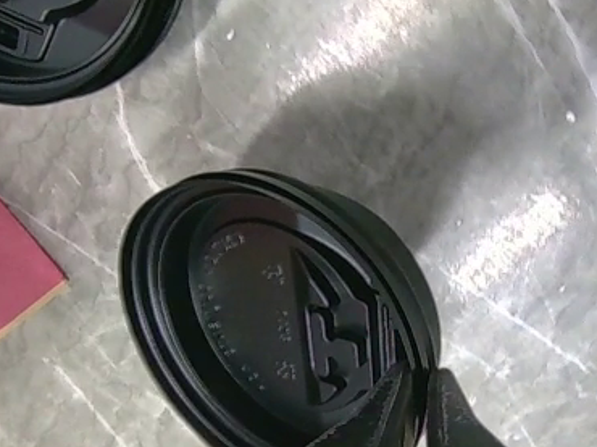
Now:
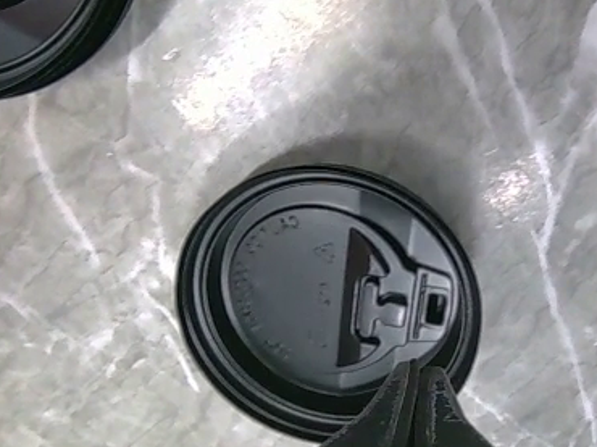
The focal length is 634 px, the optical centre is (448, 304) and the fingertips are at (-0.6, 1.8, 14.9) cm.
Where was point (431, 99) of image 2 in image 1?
[478, 44]
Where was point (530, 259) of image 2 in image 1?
out of view
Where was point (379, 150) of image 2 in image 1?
[433, 103]
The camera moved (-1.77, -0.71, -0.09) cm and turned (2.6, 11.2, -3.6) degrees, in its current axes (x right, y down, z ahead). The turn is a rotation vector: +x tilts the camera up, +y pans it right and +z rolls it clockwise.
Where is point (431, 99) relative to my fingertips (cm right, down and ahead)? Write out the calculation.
Match in image 1: (478, 44)
Lens distortion: small
With the camera's turn undone = (478, 44) rotated by (-2.6, -11.2, 3.6) degrees = (369, 74)
Disparity in x = 369 - 431 = -62 px
Pixels from centre = 369 - 448 = -79 px
Depth = (focal length · move right - pixels from centre · move ahead) / disparity = (634 · (-1.77) - (-79) · (-0.09)) / (-62) = (-1122.18 - 7.11) / (-62) = -1129.29 / (-62) = 18.2 cm
Right of the camera = (x - centre x) · depth / focal length = (431 - 448) · 18.2 / 634 = -0.5 cm
Down from the camera = (y - centre y) · depth / focal length = (99 - 304) · 18.2 / 634 = -5.9 cm
From the fingertips = (right, down, depth) - fingertips = (-0.5, -5.9, 18.2) - (-0.6, 1.8, 14.9) = (0.1, -7.7, 3.3) cm
Is that point where the fingertips would close? no
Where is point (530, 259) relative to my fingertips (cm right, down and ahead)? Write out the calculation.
Match in image 1: out of view, so can't triangulate
Depth ≈ 21.1 cm
Right of the camera = (x - centre x) · depth / focal length = (530 - 448) · 21.1 / 634 = 2.7 cm
Down from the camera = (y - centre y) · depth / focal length = (259 - 304) · 21.1 / 634 = -1.5 cm
From the fingertips = (right, down, depth) - fingertips = (2.7, -1.5, 21.1) - (-0.6, 1.8, 14.9) = (3.3, -3.3, 6.2) cm
Is that point where the fingertips would close? no
